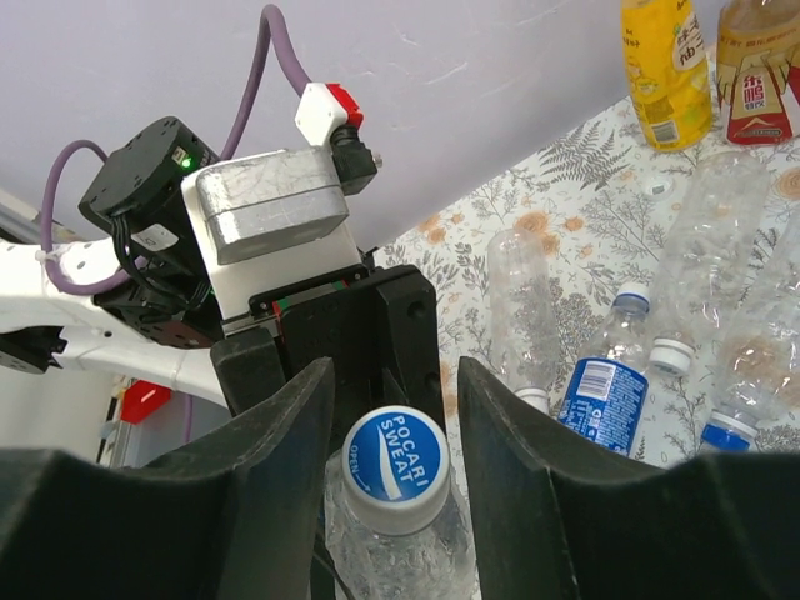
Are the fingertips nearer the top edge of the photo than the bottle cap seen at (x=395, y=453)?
Yep
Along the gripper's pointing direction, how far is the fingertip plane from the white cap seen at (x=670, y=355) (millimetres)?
145 millimetres
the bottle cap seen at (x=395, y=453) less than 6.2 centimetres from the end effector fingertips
Yep
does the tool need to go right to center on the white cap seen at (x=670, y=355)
Yep
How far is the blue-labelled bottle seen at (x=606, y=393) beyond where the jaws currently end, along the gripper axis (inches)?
4.9 inches
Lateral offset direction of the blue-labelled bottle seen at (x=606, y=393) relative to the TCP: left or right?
Right
